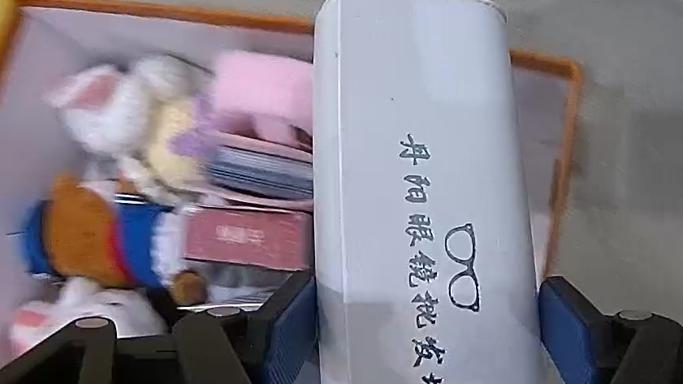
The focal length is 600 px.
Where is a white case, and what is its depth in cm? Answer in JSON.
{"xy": [413, 67], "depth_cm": 14.7}
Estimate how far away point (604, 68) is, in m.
0.297
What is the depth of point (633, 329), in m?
0.097
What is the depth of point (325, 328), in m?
0.127
